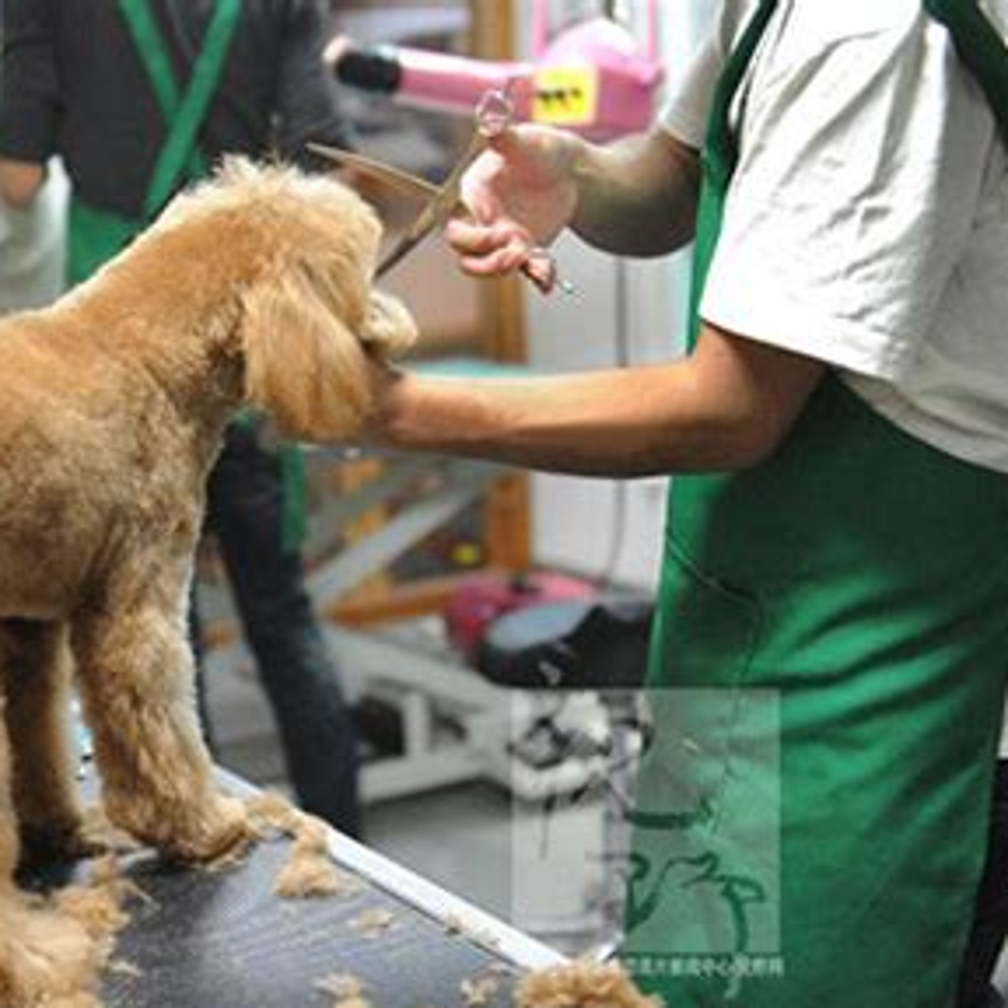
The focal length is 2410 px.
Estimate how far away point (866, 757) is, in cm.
145.7
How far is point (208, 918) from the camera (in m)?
1.59
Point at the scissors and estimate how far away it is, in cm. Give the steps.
Position in the image: (439, 190)
Edge pixels: (313, 152), (547, 250)
Size in the image = √((547 − 313)² + (250 − 152)²) = 254 px
Physical size ≈ 17.0 cm
Distance from the camera = focal length × physical size ÷ size in the image = 2410 × 17.0 ÷ 254 = 161.3 cm
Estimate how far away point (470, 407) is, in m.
1.47
